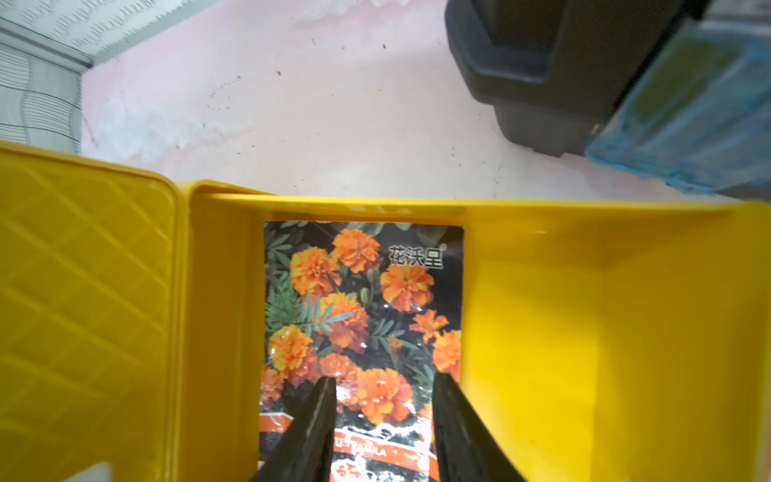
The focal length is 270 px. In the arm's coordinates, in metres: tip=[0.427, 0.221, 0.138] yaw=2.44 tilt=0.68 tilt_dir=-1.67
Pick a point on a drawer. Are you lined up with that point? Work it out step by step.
Drawer: pixel (543, 333)
Where the gripper would land if it went straight down: (425, 346)
Error right in the image ≈ 0.057 m
Error up in the image ≈ 0.007 m
Image right, in the arm's axes = (cos(yaw), sin(yaw)) = (cos(2.44), sin(2.44)) = (-0.764, 0.645)
Image up, in the arm's axes = (-sin(yaw), cos(yaw)) = (-0.645, -0.764)
Move = error right · image right + error up · image up = 0.057 · (-0.764, 0.645) + 0.007 · (-0.645, -0.764) = (-0.048, 0.031) m
Target = tip + move = (0.427, 0.221) + (-0.048, 0.031) = (0.379, 0.252) m
Length of the move = √((-0.048)² + 0.031²) = 0.057 m
Lined up (within 0.02 m)? 0.057 ≥ 0.02, so no
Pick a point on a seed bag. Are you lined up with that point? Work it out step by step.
Seed bag: pixel (359, 301)
Where the gripper would land if it went straight down: (425, 346)
Error right in the image ≈ -0.035 m
Error up in the image ≈ 0.021 m
Image right, in the arm's axes = (cos(yaw), sin(yaw)) = (cos(2.44), sin(2.44)) = (-0.764, 0.645)
Image up, in the arm's axes = (-sin(yaw), cos(yaw)) = (-0.645, -0.764)
Move = error right · image right + error up · image up = -0.035 · (-0.764, 0.645) + 0.021 · (-0.645, -0.764) = (0.013, -0.039) m
Target = tip + move = (0.427, 0.221) + (0.013, -0.039) = (0.440, 0.182) m
Length of the move = √(0.013² + (-0.039)²) = 0.041 m
Lined up (within 0.02 m)? 0.041 ≥ 0.02, so no
